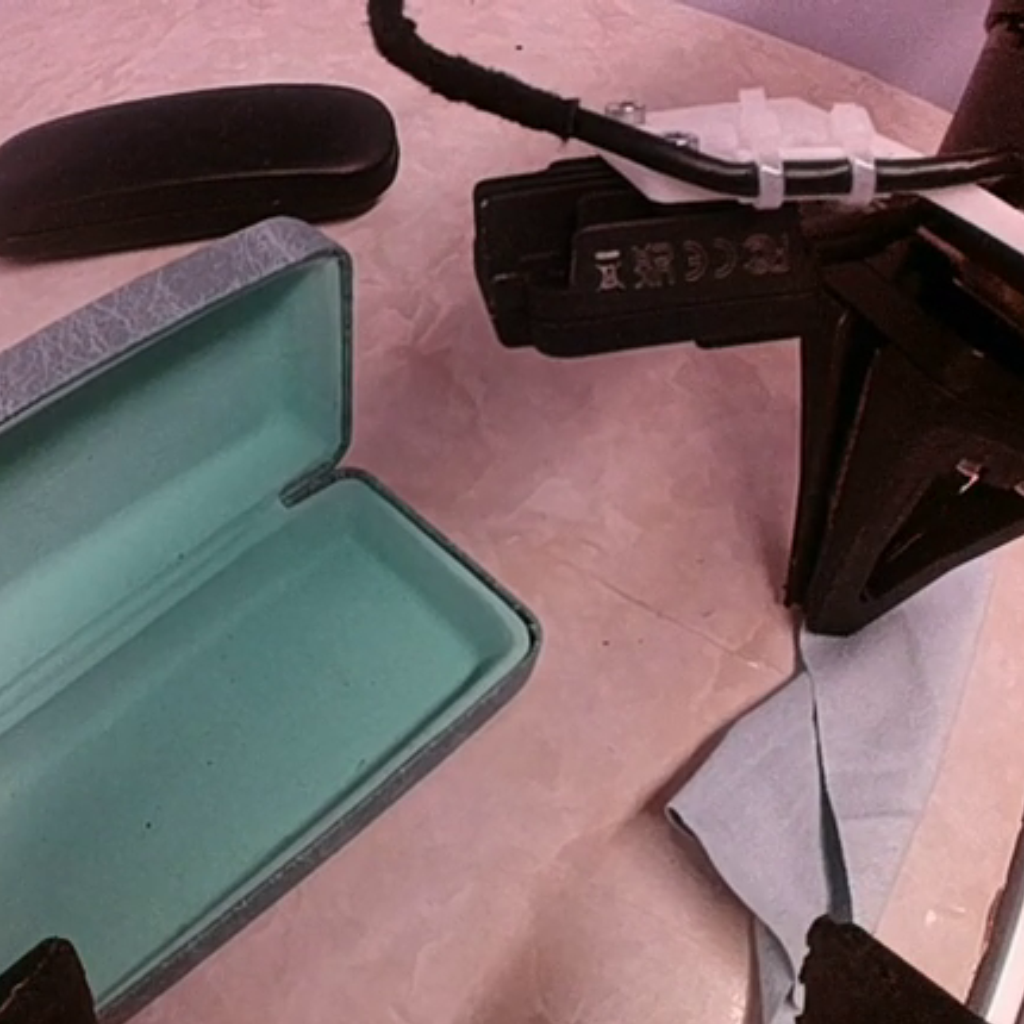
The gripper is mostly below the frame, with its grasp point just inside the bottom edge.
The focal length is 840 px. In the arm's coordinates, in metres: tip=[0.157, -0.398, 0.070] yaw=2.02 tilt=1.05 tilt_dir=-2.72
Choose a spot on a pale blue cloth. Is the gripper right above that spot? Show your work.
Pale blue cloth: pixel (803, 808)
Where the gripper would land: (436, 1020)
Gap right in the picture ≈ 0.080 m
Gap up in the picture ≈ 0.038 m
Picture right, in the arm's axes = (cos(yaw), sin(yaw)) = (cos(2.02), sin(2.02)) = (-0.434, 0.901)
Picture up, in the arm's axes = (-sin(yaw), cos(yaw)) = (-0.901, -0.434)
Move = gap right × picture right + gap up × picture up = 0.080 × (-0.434, 0.901) + 0.038 × (-0.901, -0.434) = (-0.069, 0.056) m
Goal = tip + move = (0.157, -0.398) + (-0.069, 0.056) = (0.088, -0.342) m
Distance to move = √((-0.069)² + 0.056²) = 0.089 m
Lined up (within 0.02 m)? 0.089 ≥ 0.02, so no
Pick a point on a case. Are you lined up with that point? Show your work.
Case: pixel (84, 656)
Where the gripper would land: (436, 1020)
Gap right in the picture ≈ -0.076 m
Gap up in the picture ≈ 0.071 m
Picture right, in the arm's axes = (cos(yaw), sin(yaw)) = (cos(2.02), sin(2.02)) = (-0.434, 0.901)
Picture up, in the arm's axes = (-sin(yaw), cos(yaw)) = (-0.901, -0.434)
Move = gap right × picture right + gap up × picture up = -0.076 × (-0.434, 0.901) + 0.071 × (-0.901, -0.434) = (-0.031, -0.099) m
Goal = tip + move = (0.157, -0.398) + (-0.031, -0.099) = (0.126, -0.497) m
Distance to move = √((-0.031)² + (-0.099)²) = 0.104 m
Lined up (within 0.02 m)? 0.104 ≥ 0.02, so no
